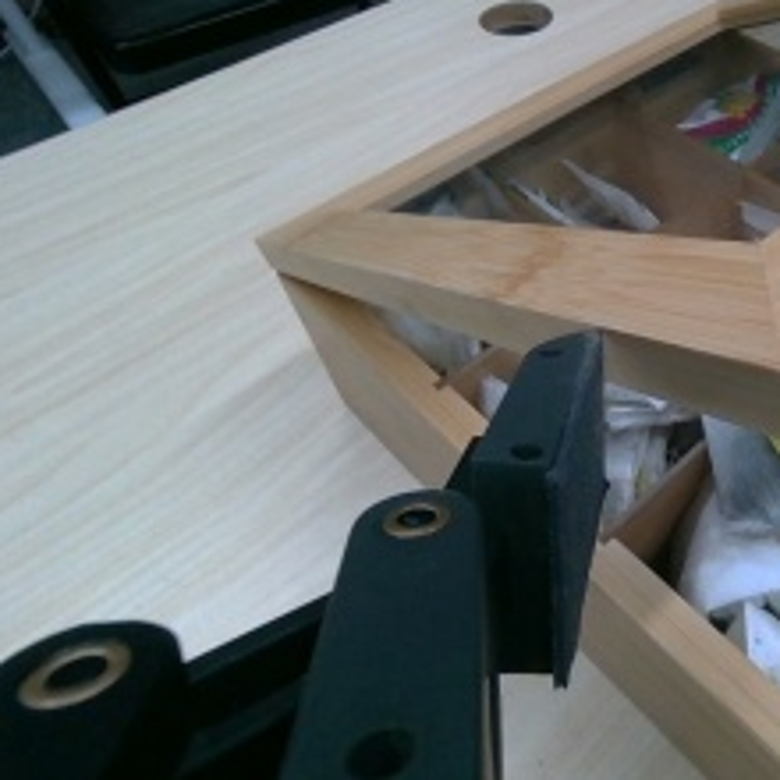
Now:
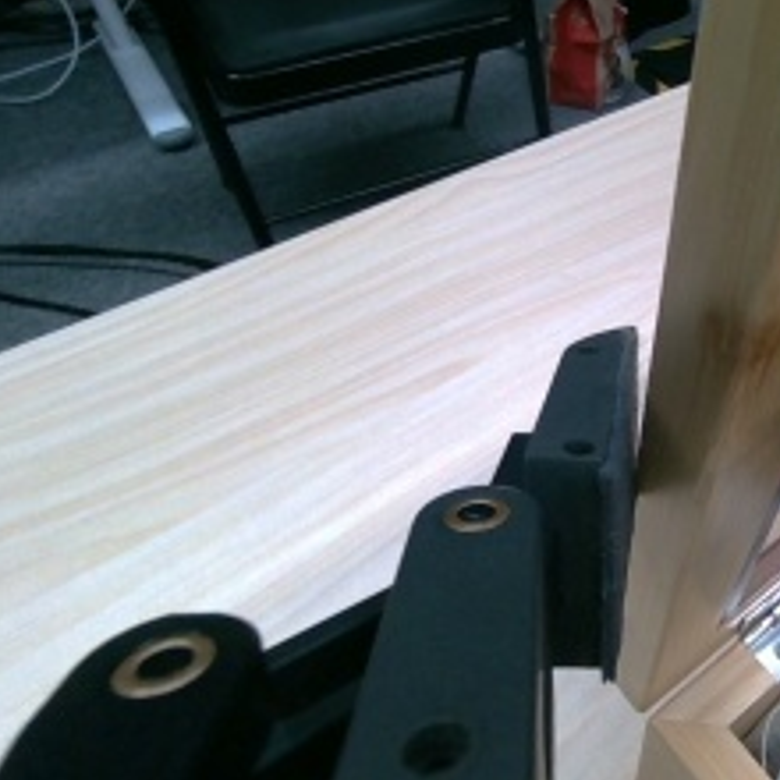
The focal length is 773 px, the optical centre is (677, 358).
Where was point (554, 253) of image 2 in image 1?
[335, 98]
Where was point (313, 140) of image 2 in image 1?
hidden
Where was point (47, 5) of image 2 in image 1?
out of view
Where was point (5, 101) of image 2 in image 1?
out of view
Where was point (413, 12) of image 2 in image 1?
out of view
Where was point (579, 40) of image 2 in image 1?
out of view
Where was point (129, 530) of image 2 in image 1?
out of view
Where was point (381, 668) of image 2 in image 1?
on the gripper
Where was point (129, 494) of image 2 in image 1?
out of view
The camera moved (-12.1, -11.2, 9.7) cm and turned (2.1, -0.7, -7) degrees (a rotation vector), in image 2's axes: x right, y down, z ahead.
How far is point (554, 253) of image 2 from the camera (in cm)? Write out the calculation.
Match in image 1: (335, 98)
Lens distortion: small
Without the rotation = (335, 98) rotated by (-2.1, 0.7, 7) degrees = (382, 92)
Shift in x = 382 - 554 = -172 px
Pixels from centre = 382 - 677 = -295 px
Depth = (focal length × move right - pixels from centre × move ahead) / shift = (773 × (-12.1) - (-295) × 9.7) / (-172) = (-9353.3 - (-2861.5)) / (-172) = -6491.8 / (-172) = 37.7 cm
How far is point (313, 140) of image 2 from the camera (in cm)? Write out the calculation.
Match in image 1: hidden, so can't triangulate
Estimated depth ≈ 146.1 cm
